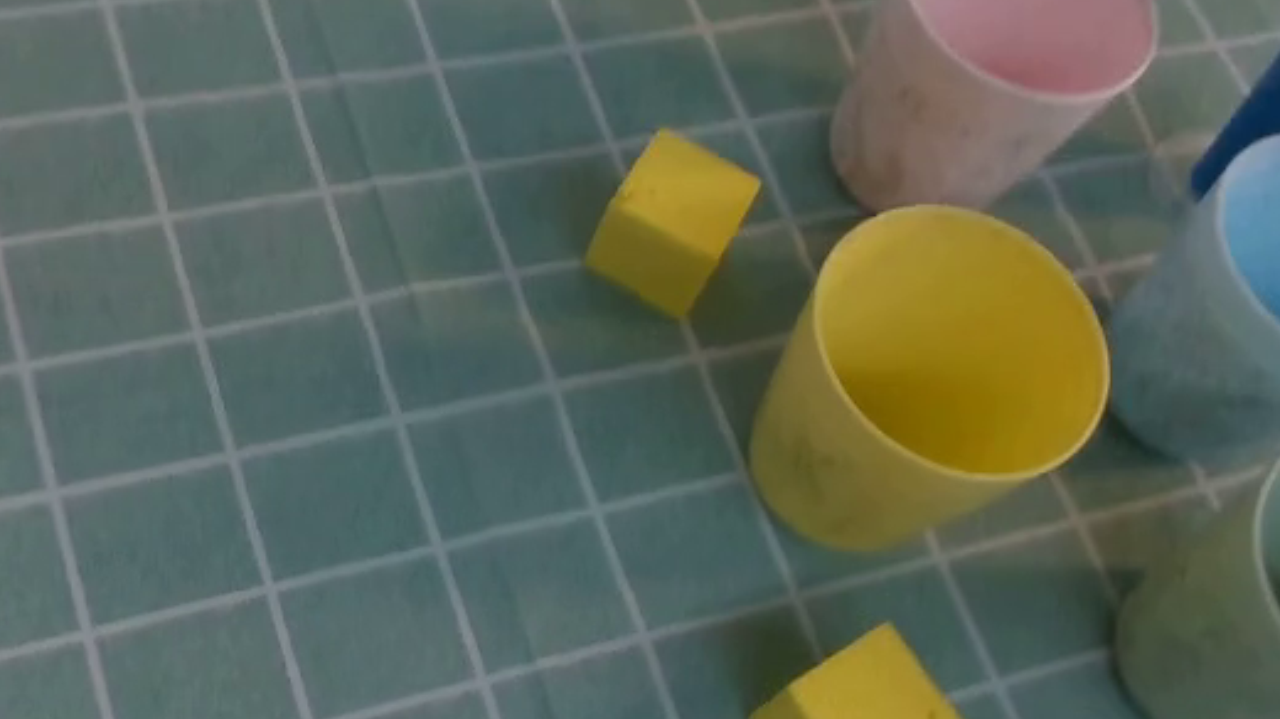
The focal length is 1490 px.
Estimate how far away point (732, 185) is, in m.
0.446
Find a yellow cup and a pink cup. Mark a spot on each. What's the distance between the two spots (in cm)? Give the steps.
Yellow cup: at (941, 375), depth: about 43.7 cm
Pink cup: at (1017, 18), depth: about 47.3 cm
Gap across the image: about 11.9 cm
Depth gap = 47.3 - 43.7 = 3.6 cm
Straight-line distance = sqrt(gap across the image^2 + depth gap^2) = sqrt(11.9^2 + 3.6^2) = 12.4 cm
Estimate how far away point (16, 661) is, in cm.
38.9
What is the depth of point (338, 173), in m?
0.471
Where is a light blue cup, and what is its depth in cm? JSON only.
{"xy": [1207, 338], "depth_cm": 42.4}
